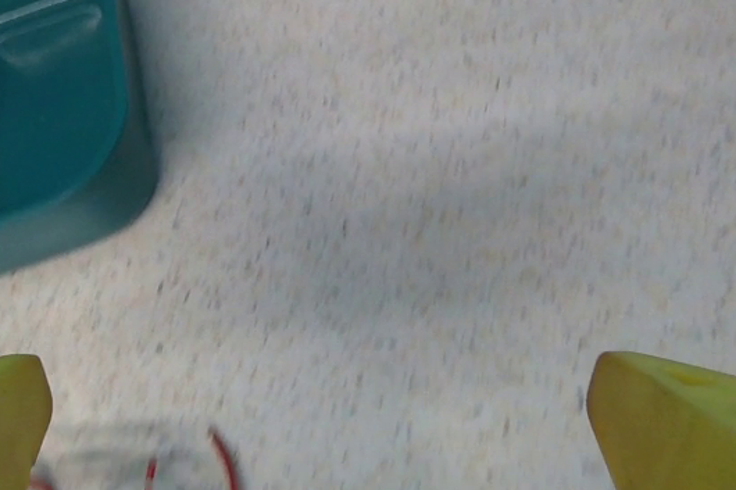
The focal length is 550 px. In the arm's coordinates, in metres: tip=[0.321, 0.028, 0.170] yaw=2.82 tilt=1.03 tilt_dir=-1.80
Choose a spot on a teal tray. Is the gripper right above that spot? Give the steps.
Teal tray: pixel (9, 157)
Where the gripper would land: (379, 465)
Error right in the image ≈ -0.220 m
Error up in the image ≈ 0.177 m
Image right, in the arm's axes = (cos(yaw), sin(yaw)) = (cos(2.82), sin(2.82)) = (-0.949, 0.316)
Image up, in the arm's axes = (-sin(yaw), cos(yaw)) = (-0.316, -0.949)
Move = error right × image right + error up × image up = -0.220 × (-0.949, 0.316) + 0.177 × (-0.316, -0.949) = (0.153, -0.237) m
New position = tip + move = (0.321, 0.028) + (0.153, -0.237) = (0.474, -0.209) m
Length of the move = √(0.153² + (-0.237)²) = 0.282 m
Lined up (within 0.02 m)? 0.282 ≥ 0.02, so no
